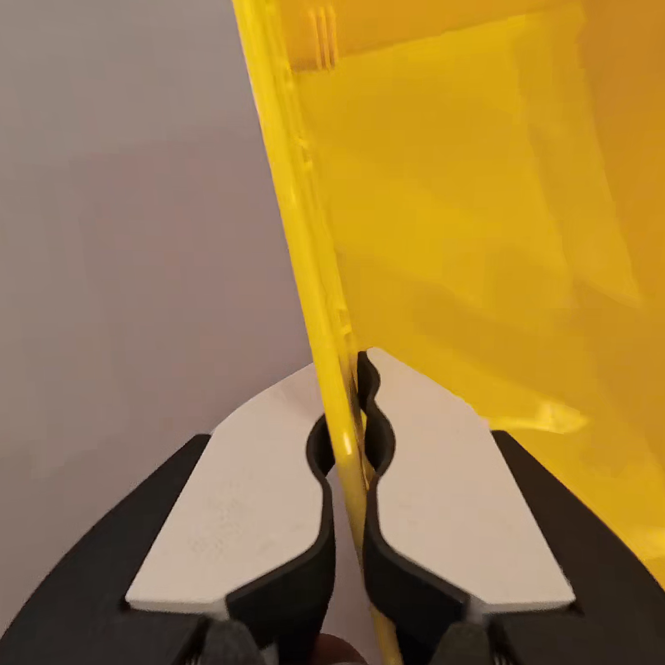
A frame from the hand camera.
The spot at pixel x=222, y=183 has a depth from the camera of 28.5 cm.
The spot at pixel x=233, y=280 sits 26.2 cm from the camera.
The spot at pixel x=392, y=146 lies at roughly 21.0 cm from the camera.
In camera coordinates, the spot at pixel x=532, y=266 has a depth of 19.9 cm.
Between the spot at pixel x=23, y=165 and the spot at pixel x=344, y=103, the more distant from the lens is the spot at pixel x=23, y=165.
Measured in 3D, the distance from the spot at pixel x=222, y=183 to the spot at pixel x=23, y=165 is 13.7 cm.
